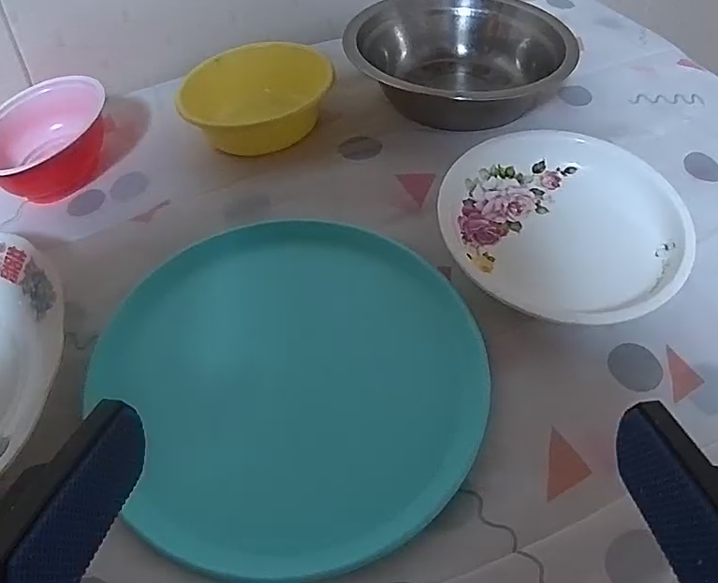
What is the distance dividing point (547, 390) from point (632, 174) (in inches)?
6.07

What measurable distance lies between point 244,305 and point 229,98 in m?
0.184

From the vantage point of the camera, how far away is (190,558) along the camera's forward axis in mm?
220

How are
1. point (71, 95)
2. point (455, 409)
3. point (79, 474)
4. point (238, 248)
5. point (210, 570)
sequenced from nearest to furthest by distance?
point (79, 474), point (210, 570), point (455, 409), point (238, 248), point (71, 95)

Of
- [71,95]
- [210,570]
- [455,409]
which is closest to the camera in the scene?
[210,570]

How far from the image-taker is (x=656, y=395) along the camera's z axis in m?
0.249

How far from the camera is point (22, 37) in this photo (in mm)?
375

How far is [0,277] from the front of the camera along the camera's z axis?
30.2cm

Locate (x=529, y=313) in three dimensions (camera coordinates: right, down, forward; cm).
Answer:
(8.1, 1.1, 26.8)

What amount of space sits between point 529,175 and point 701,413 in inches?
7.03

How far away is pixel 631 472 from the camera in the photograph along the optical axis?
9.8 cm

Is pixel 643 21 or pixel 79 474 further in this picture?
pixel 643 21

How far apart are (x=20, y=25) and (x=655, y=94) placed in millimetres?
514

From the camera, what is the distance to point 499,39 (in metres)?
0.404

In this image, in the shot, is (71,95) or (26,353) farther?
(71,95)

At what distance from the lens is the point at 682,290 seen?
0.283 m

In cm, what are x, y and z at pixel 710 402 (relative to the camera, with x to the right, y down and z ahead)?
(17.2, 6.0, 24.2)

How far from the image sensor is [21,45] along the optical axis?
14.91 inches

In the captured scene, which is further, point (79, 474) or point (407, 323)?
point (407, 323)

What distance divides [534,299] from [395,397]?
3.46 inches

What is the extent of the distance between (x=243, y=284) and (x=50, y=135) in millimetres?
231

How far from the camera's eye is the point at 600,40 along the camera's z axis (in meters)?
0.445

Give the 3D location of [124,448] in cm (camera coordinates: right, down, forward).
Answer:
(-4.4, 3.1, 10.1)
